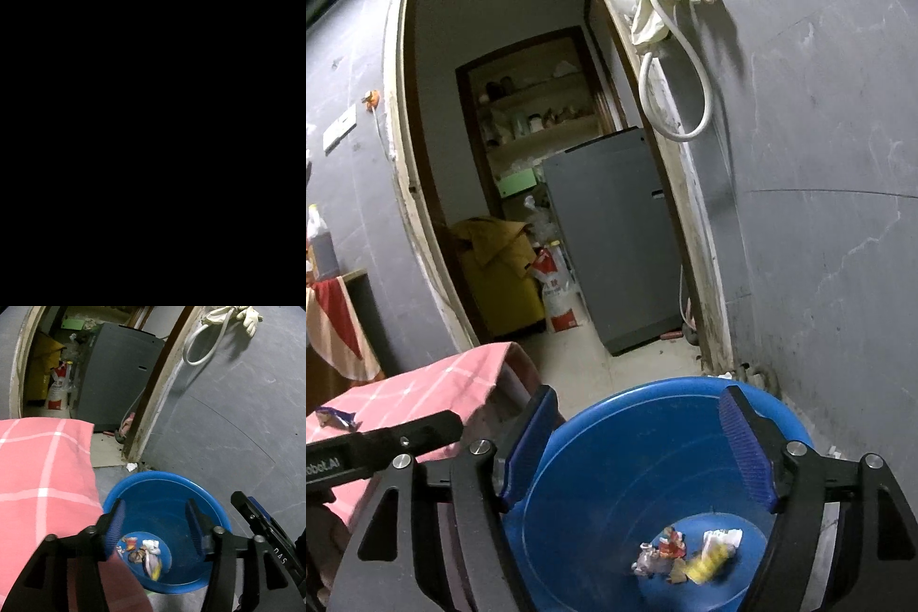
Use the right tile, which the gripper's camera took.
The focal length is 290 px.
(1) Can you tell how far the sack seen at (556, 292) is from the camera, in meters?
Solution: 1.621m.
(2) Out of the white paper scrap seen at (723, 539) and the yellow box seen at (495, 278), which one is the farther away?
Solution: The yellow box.
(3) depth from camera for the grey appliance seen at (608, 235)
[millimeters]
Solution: 1045mm.
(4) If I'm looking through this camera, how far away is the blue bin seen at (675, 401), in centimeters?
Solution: 29.5cm.
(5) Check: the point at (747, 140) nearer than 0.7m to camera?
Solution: Yes.
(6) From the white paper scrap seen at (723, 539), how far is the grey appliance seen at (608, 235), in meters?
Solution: 0.976m.
